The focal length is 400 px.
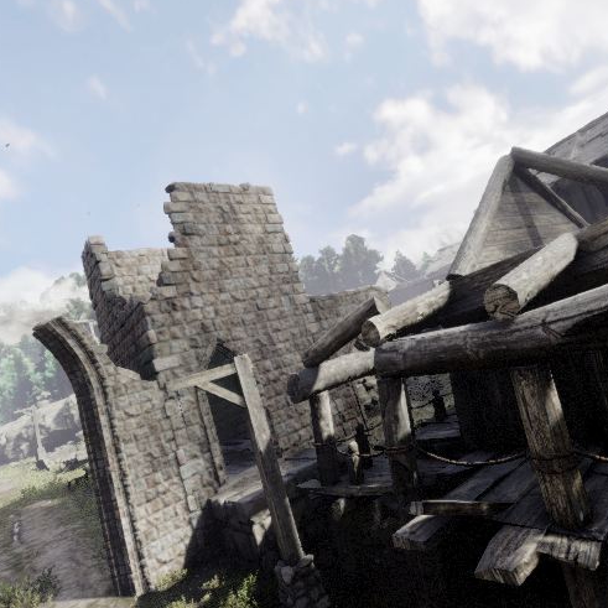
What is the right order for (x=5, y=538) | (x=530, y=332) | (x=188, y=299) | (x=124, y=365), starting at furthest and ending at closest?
(x=5, y=538), (x=124, y=365), (x=188, y=299), (x=530, y=332)

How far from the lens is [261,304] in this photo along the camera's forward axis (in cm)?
1377

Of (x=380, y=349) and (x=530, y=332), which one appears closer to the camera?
(x=530, y=332)

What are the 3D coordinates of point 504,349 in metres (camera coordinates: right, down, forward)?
(2.24, 0.51, 4.41)

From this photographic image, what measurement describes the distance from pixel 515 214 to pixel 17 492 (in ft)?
93.4

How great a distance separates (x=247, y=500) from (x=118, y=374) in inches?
185

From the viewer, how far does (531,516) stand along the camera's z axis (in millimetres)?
4532

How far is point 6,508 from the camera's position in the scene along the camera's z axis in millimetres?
20456

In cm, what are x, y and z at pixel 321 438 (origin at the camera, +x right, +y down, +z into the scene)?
(35, 268, 798)

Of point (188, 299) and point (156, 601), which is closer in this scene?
point (156, 601)

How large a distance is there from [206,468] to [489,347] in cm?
907

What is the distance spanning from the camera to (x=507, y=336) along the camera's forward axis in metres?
4.40

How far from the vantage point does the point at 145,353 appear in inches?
457

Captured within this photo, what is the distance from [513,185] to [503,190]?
0.95 meters

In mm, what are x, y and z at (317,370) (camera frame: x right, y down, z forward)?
(276, 1347, 8063)

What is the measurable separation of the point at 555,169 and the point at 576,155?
10.4 meters

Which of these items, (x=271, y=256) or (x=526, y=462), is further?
(x=271, y=256)

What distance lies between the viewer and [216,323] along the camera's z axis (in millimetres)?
12645

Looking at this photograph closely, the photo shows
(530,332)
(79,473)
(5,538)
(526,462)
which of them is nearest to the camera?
(530,332)

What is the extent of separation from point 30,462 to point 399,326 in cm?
4125

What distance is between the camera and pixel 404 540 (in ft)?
16.0

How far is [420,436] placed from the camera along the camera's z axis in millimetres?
9187

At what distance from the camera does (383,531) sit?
9389 mm
